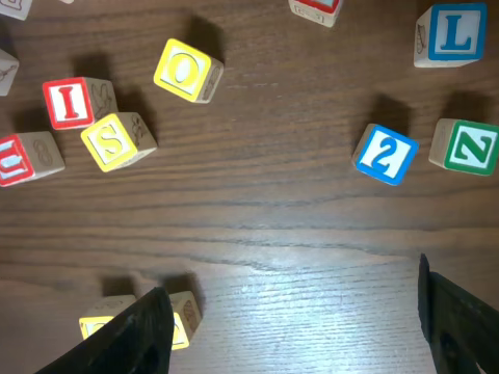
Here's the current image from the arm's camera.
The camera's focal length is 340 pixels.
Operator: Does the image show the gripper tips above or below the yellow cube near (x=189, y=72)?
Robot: Below
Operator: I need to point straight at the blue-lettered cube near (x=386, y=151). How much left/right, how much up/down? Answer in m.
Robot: Right: 0.060 metres and up: 0.005 metres
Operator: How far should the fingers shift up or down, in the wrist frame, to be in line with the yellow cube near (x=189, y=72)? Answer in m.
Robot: Up: 0.049 metres
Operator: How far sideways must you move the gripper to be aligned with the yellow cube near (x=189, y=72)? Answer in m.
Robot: Left: 0.060 metres
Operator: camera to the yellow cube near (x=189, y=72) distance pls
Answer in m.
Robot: 0.205 metres
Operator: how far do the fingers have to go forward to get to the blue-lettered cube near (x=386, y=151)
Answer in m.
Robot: 0.123 metres
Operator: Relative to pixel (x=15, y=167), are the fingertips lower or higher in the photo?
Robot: Lower
